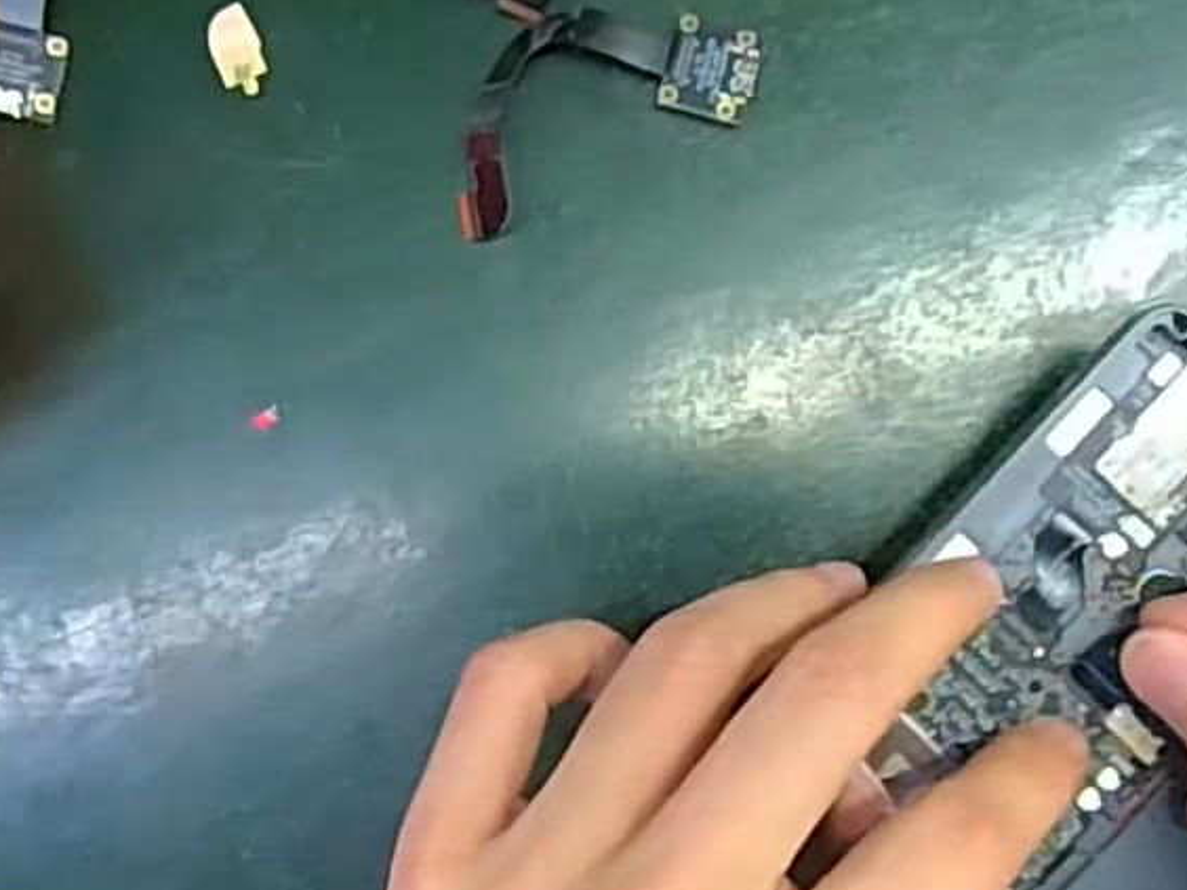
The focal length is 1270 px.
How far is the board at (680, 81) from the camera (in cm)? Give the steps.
Endpoints: (475, 102), (752, 102)
True span ≈ 5.7 cm
Span in pixels = 752 - 475 = 277 px
Depth = focal length * true span / span in pixels = 1270 * 5.7 / 277 = 26.1 cm
